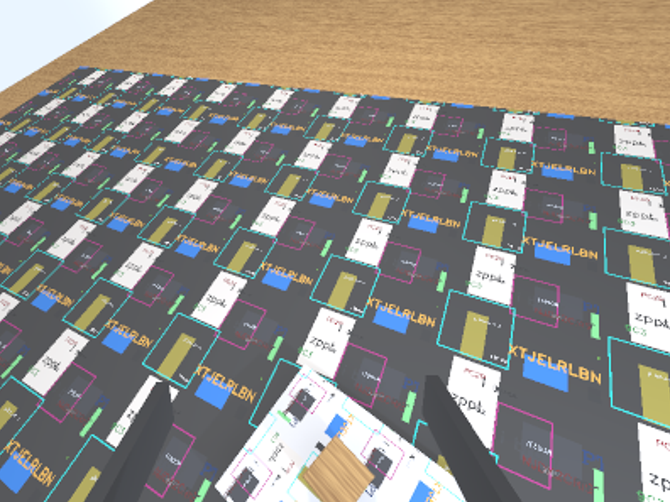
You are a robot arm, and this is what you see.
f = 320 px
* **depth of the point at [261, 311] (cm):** 45.5
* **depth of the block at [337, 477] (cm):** 27.9
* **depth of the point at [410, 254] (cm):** 50.0
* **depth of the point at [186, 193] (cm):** 61.0
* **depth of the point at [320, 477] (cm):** 27.9
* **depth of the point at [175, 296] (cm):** 47.5
